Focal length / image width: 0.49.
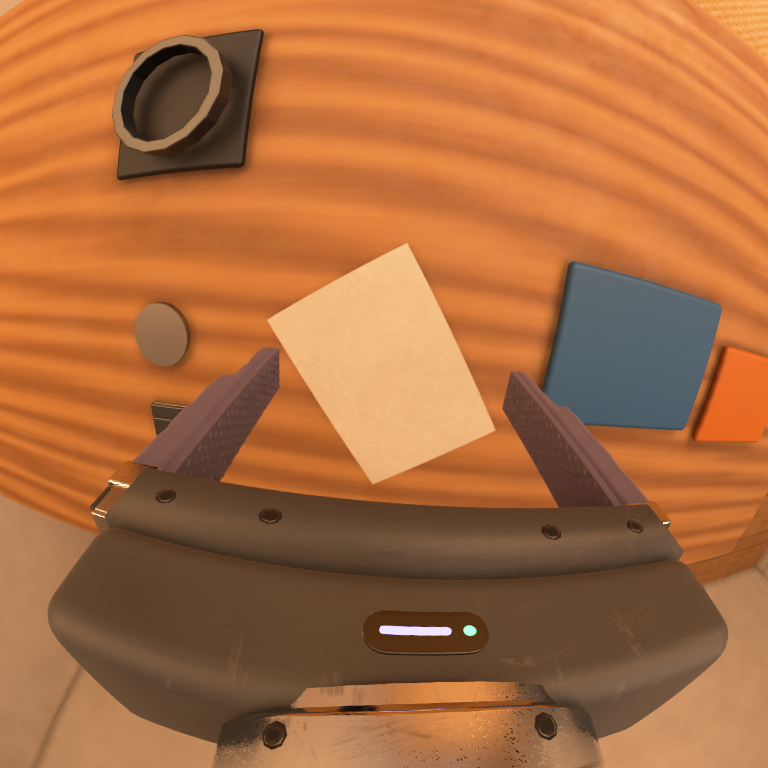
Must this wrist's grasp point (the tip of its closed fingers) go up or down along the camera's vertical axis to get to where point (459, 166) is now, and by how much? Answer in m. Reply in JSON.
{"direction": "up", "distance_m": 0.179}

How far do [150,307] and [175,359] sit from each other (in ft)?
0.189

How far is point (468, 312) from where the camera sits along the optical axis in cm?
32.4

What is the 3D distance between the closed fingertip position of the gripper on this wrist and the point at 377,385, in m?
0.141

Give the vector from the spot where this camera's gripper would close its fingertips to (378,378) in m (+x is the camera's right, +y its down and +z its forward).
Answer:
(-0.011, -0.002, 0.138)

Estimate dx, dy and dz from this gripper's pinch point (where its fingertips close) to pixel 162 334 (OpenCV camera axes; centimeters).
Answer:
(-22.1, -4.5, 11.4)

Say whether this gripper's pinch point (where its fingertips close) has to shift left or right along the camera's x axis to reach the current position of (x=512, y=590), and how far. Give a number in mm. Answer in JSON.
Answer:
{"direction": "right", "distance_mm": 16}

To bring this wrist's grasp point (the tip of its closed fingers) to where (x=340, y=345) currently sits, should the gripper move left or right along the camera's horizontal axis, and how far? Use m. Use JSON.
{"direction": "left", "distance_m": 0.045}

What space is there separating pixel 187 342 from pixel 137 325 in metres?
0.061

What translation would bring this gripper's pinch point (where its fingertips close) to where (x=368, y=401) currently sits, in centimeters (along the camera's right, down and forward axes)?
(-2.0, 1.9, 14.7)

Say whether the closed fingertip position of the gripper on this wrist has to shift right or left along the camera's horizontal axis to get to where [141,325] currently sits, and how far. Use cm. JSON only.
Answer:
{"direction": "left", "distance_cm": 24.6}

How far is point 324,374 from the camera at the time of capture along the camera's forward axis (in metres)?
0.345

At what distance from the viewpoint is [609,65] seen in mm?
223

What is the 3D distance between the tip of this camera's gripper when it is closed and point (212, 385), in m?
0.099

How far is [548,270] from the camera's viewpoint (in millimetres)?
308

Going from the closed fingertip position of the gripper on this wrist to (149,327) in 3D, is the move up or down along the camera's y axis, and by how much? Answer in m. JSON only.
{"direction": "up", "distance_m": 0.053}

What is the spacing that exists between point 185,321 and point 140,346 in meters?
0.061

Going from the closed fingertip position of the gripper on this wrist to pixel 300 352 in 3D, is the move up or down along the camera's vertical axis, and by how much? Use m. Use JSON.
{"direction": "up", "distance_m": 0.026}

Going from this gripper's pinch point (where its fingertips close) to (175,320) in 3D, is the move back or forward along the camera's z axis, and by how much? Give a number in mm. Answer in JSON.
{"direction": "forward", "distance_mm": 109}

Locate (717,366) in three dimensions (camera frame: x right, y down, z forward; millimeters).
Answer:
(408, -21, 335)
